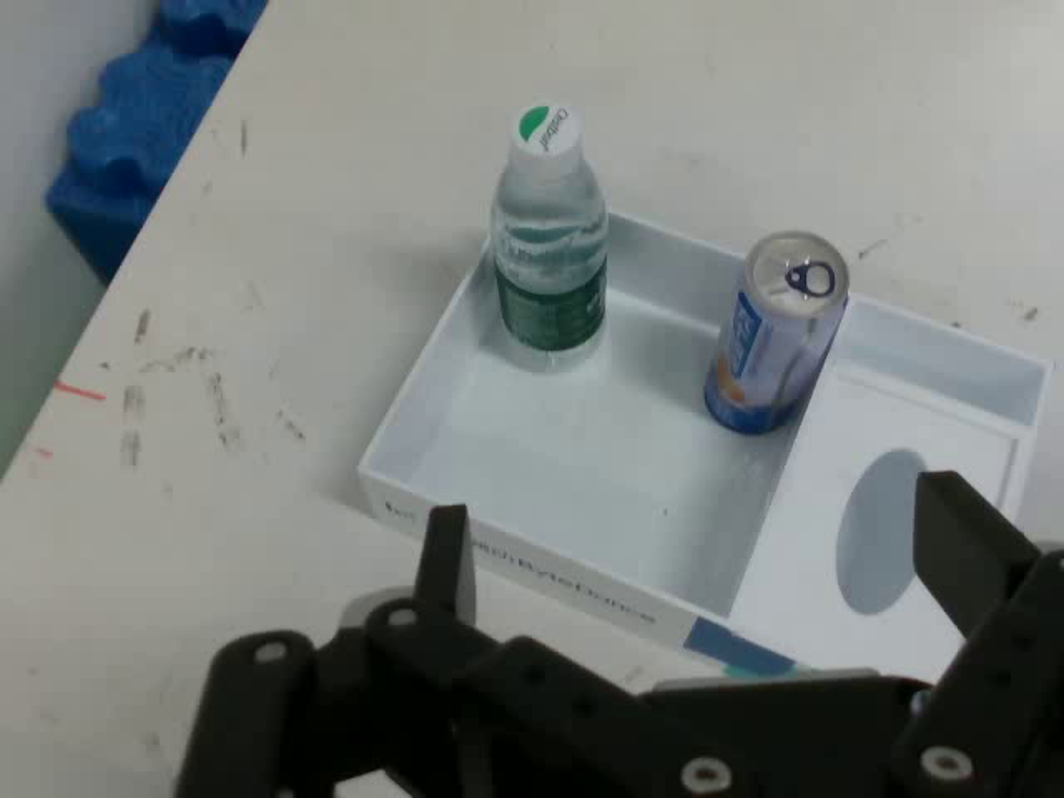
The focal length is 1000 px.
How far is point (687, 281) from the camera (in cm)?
57.9
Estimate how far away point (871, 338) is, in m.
0.550
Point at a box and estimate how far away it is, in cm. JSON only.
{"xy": [567, 576], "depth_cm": 50.0}
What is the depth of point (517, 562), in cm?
51.7
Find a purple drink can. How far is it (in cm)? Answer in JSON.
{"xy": [773, 339], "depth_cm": 48.0}
